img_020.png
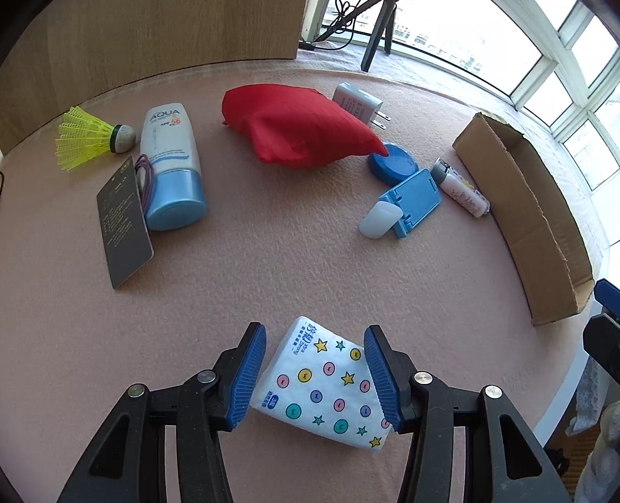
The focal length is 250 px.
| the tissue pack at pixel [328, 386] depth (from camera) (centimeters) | 11 |
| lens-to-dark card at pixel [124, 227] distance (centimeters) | 13 |
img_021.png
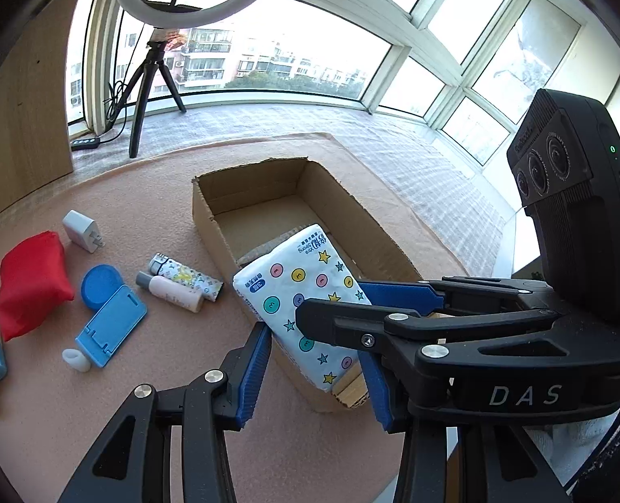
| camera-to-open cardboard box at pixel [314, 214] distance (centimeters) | 34 |
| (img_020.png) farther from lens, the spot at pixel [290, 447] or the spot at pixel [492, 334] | spot at pixel [492, 334] |
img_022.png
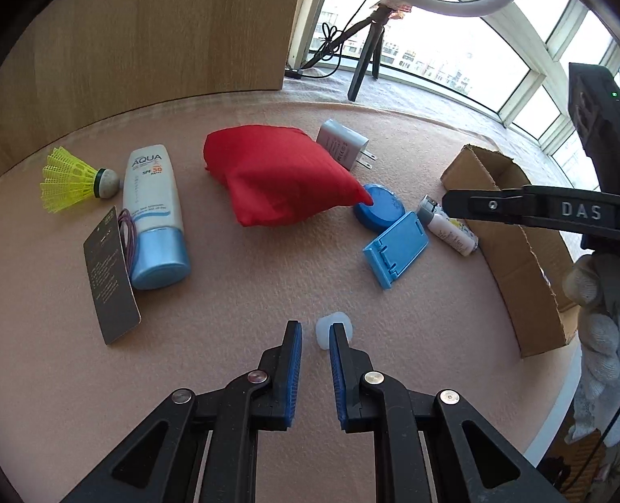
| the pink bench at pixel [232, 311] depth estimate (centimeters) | 15 |
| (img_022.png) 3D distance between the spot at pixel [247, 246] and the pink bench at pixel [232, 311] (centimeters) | 5 |
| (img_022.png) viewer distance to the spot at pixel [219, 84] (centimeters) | 27 |
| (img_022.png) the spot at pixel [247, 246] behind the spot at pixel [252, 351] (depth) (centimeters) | 3 |
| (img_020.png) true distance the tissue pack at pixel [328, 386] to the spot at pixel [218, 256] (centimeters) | 10 |
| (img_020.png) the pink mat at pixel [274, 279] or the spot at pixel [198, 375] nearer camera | spot at pixel [198, 375] |
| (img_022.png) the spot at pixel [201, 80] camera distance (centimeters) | 26 |
